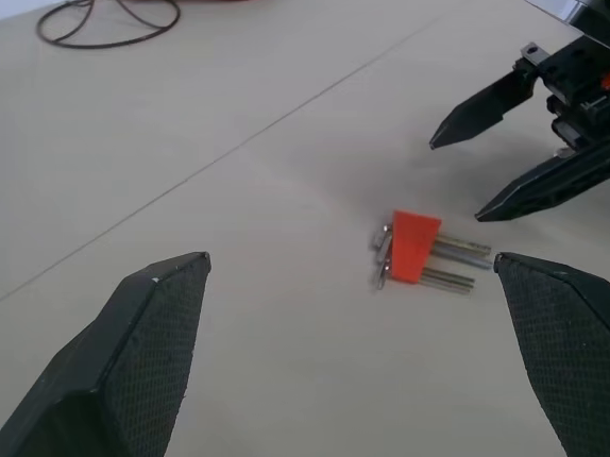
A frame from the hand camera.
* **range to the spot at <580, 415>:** 7cm
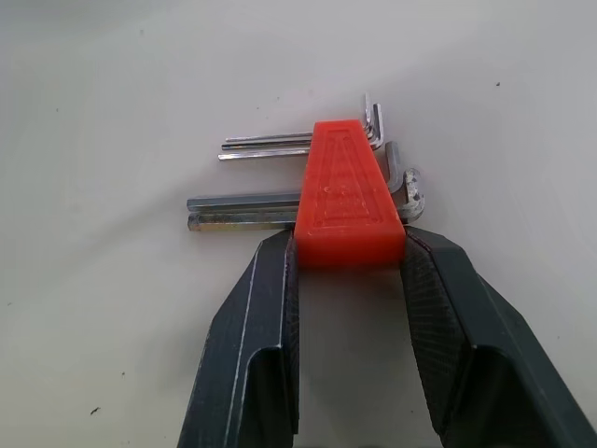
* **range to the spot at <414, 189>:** 11cm
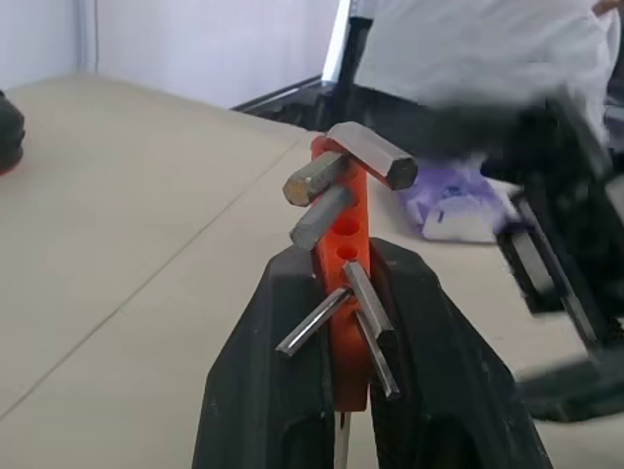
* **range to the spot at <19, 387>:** 29cm
